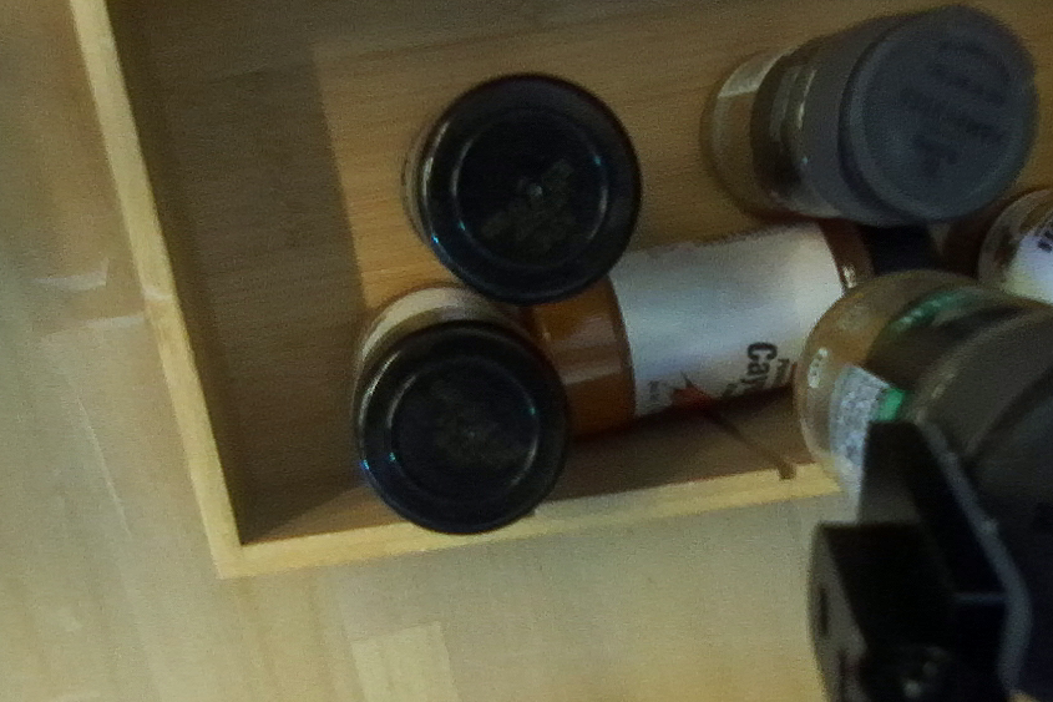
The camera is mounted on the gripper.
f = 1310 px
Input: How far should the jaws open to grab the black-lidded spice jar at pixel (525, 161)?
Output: 0.04m.
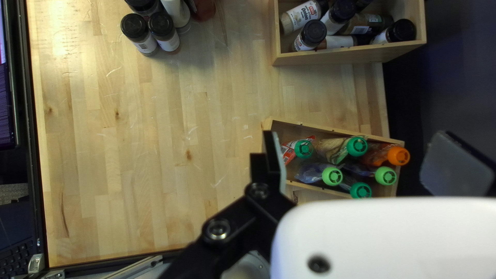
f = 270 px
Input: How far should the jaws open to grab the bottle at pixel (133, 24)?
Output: 0.04m.
